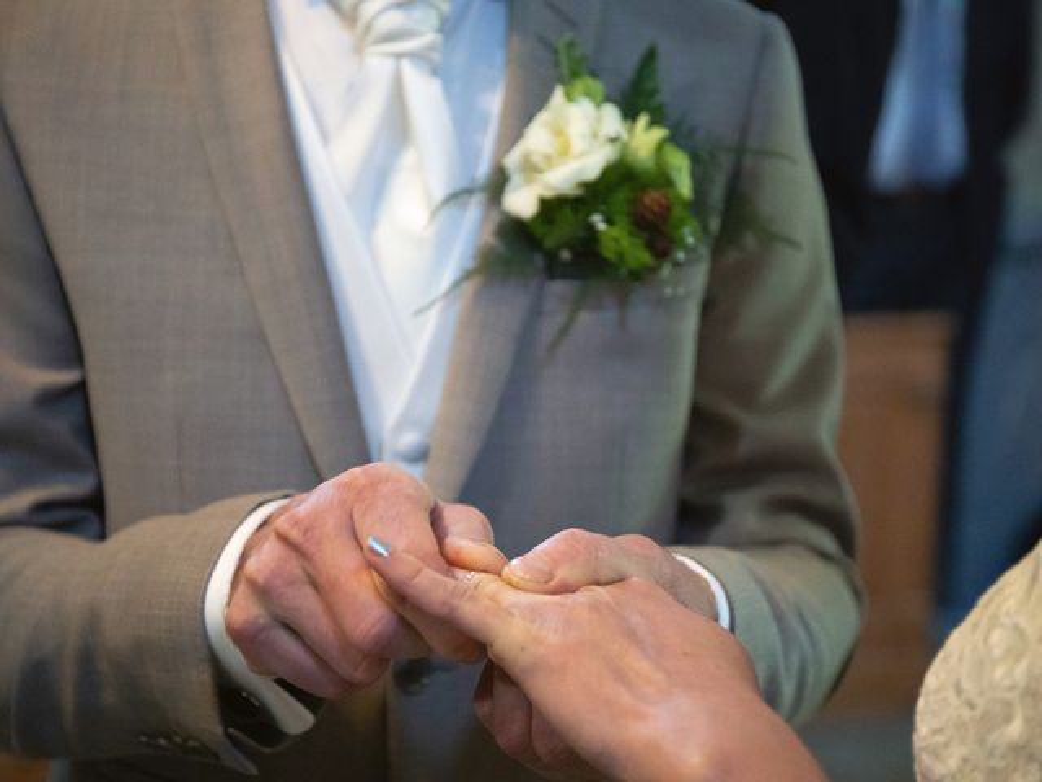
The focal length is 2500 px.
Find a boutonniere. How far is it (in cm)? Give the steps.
Location: (608, 191)
Endpoints: (451, 197), (767, 152)
Size in the image = √((767 - 451)² + (197 - 152)²) = 319 px
True size ≈ 15.1 cm
Depth = focal length · true size / size in the image = 2500 · 15.1 / 319 = 118.3 cm
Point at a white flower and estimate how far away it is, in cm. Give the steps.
Location: (560, 152)
Endpoints: (503, 206), (614, 105)
Size in the image = √((614 - 503)² + (206 - 105)²) = 150 px
True size ≈ 7.0 cm
Depth = focal length · true size / size in the image = 2500 · 7.0 / 150 = 116.7 cm
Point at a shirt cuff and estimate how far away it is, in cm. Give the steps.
Location: (228, 650)
Endpoints: (228, 540), (284, 732)
Size in the image = √((284 - 228)² + (732 - 540)²) = 200 px
True size ≈ 8.6 cm
Depth = focal length · true size / size in the image = 2500 · 8.6 / 200 = 107.5 cm
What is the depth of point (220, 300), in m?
1.139
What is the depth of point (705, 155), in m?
1.217
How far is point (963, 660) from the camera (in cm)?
96.6
